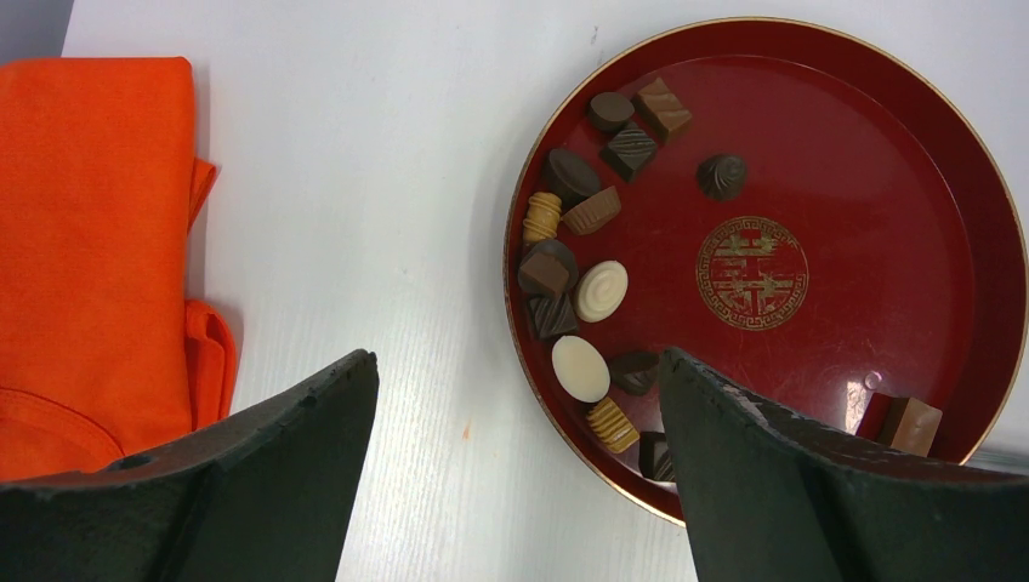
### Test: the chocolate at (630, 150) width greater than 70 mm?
No

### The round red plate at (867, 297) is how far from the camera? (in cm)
Roughly 31.9 cm from the viewpoint.

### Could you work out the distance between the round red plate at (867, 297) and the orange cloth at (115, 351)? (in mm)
The distance is about 437 mm.

